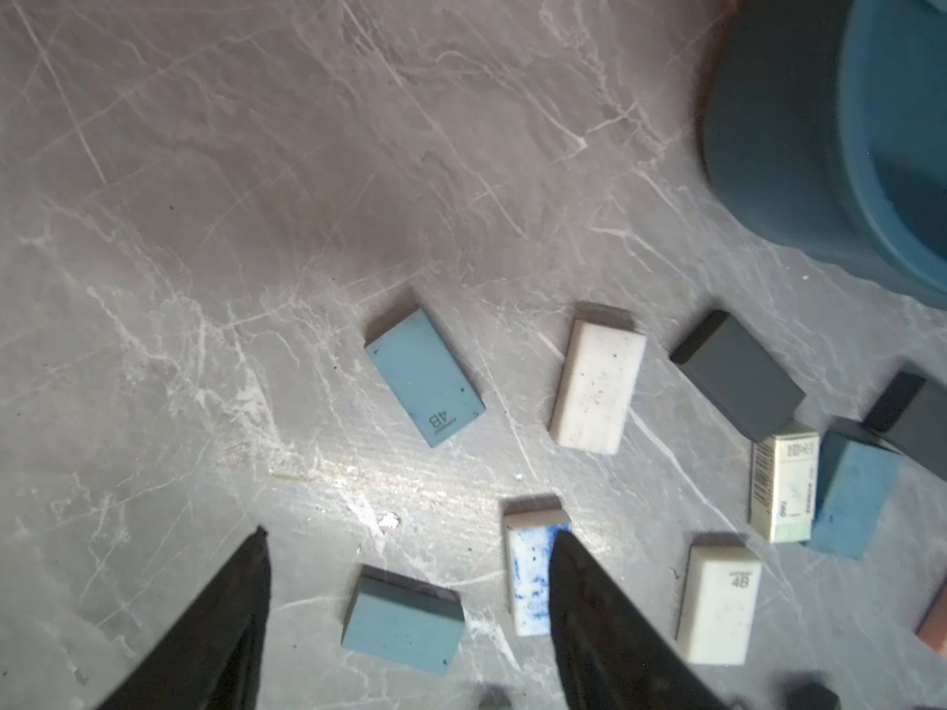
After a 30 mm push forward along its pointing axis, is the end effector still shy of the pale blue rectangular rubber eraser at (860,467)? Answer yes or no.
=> yes
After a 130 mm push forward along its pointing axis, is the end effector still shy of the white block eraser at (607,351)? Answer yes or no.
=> no
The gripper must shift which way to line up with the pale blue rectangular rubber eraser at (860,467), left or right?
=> The pale blue rectangular rubber eraser at (860,467)? right.
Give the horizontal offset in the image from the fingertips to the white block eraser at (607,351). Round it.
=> It comes to 3 in right.
